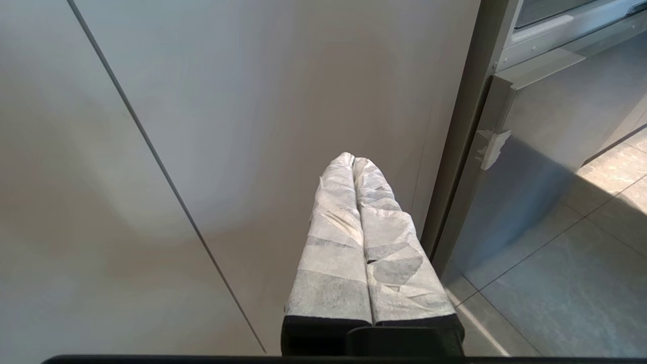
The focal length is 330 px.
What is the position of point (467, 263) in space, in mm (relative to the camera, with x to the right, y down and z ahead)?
(480, 254, 1089)

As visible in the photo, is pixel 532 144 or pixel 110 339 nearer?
pixel 110 339

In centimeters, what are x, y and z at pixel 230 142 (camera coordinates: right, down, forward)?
(-12.1, -5.9, 42.7)

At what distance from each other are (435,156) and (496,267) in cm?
69.5

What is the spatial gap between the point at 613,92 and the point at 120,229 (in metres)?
1.087

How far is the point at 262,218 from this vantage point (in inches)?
21.84

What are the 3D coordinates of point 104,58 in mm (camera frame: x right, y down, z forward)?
(-202, -119, 299)

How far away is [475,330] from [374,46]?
98.5 cm

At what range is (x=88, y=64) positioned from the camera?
0.969ft

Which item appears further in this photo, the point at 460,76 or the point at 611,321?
the point at 611,321

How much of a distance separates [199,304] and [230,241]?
16.5 centimetres

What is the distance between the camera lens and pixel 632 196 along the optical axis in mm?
1333

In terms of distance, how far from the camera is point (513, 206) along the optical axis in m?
0.951

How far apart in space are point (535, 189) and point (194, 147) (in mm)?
965

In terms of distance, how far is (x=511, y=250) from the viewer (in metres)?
1.216

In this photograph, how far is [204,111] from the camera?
0.382 meters

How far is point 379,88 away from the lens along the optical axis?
50.4 centimetres

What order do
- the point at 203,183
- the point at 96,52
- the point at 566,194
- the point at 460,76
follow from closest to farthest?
the point at 96,52 < the point at 203,183 < the point at 460,76 < the point at 566,194

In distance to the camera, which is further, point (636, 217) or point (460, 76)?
point (636, 217)

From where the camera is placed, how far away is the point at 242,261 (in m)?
0.604

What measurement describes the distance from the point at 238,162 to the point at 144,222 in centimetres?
14.8

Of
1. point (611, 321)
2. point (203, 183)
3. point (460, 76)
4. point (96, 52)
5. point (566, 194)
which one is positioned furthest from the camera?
point (566, 194)

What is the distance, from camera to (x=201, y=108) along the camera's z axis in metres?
0.377
